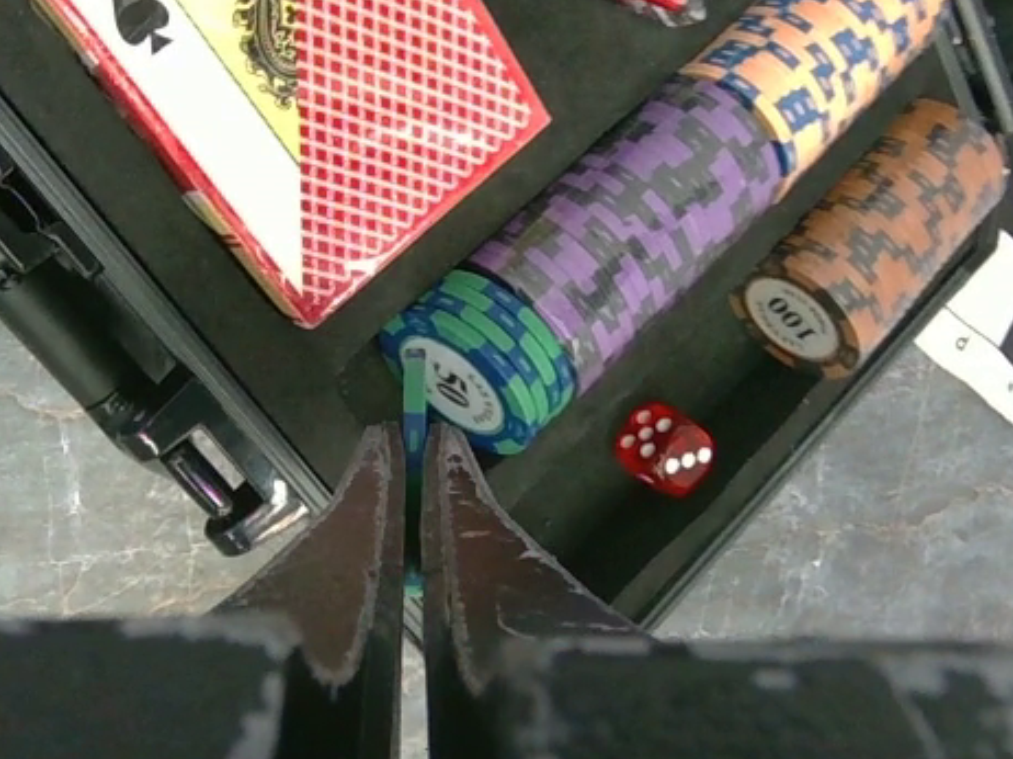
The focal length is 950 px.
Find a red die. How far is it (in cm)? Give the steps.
Position in the image: (663, 446)
Endpoints: (626, 426), (705, 473)
Span in the image = √((705 - 626)² + (473 - 426)²) = 92 px
Real span ≈ 2.3 cm
Distance from the camera = focal length × real span / span in the image = 950 × 2.3 / 92 = 23.8 cm
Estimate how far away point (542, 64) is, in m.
0.195
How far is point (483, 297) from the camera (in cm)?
18.7
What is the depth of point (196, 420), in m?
0.178
